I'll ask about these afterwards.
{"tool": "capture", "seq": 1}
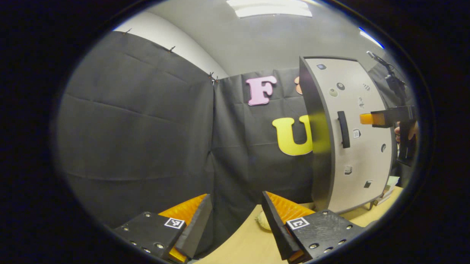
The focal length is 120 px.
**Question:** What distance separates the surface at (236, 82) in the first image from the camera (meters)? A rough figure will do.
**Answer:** Roughly 1.13 m.

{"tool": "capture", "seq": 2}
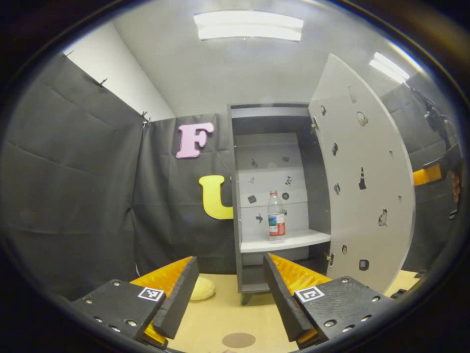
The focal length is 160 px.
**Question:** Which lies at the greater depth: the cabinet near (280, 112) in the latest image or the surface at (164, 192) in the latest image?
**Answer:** The surface at (164, 192) in the latest image.

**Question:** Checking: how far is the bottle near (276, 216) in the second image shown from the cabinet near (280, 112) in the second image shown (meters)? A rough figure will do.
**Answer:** Roughly 0.49 m.

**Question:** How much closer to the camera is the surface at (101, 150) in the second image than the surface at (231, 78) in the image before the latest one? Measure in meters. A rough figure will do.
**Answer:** 0.46 m.

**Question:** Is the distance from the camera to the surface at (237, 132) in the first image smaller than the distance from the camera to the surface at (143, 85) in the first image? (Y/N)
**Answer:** N.

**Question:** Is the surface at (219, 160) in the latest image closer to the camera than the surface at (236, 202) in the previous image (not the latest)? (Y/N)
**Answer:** N.

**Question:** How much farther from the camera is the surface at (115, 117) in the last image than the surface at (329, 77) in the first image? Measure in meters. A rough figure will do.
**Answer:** 0.47 m.

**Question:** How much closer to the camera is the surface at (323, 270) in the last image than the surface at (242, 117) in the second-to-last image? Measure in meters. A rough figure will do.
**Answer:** 0.49 m.

